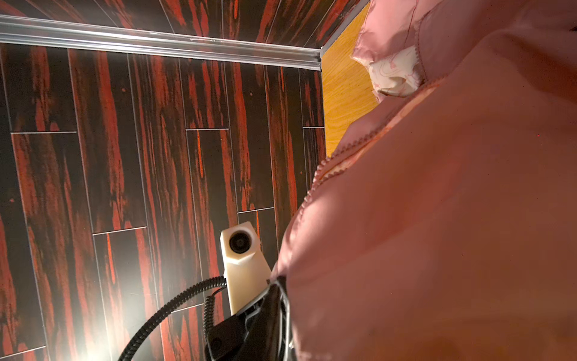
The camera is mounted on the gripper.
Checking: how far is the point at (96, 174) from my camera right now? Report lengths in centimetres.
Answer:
48.0 centimetres.
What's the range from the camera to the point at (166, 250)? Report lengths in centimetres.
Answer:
It's roughly 53.5 centimetres from the lens.
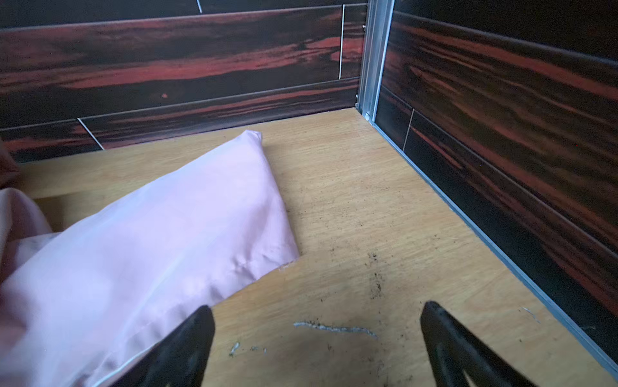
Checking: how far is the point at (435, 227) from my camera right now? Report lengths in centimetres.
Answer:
23.6 centimetres.
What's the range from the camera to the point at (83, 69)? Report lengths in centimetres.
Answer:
It's roughly 30.8 centimetres from the lens.
